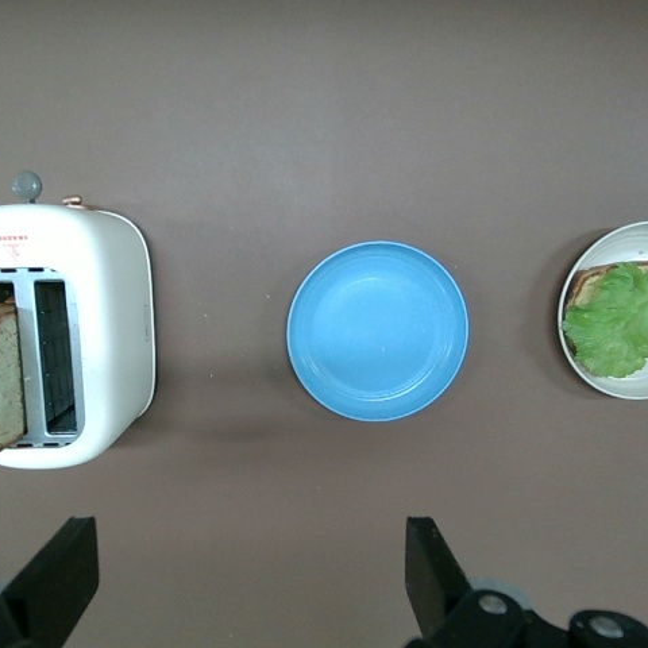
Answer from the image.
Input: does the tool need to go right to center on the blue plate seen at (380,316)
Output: yep
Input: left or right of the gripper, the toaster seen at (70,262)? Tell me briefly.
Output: Left!
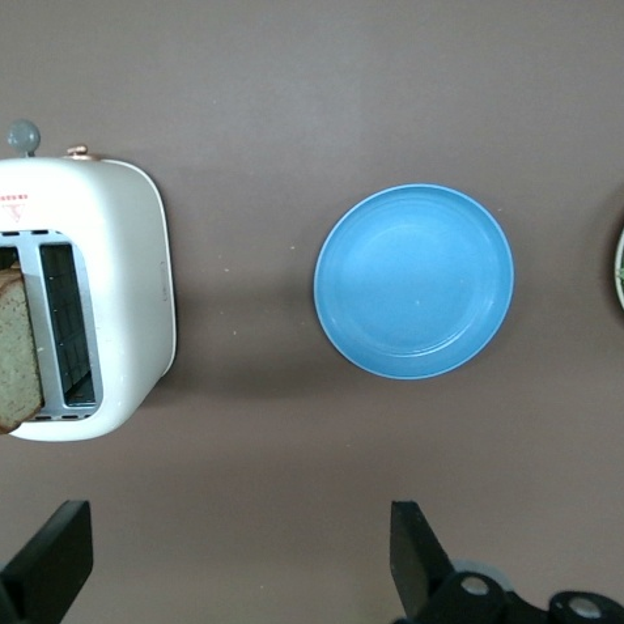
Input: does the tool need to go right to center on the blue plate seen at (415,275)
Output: yep
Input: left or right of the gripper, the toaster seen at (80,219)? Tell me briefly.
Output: Left!
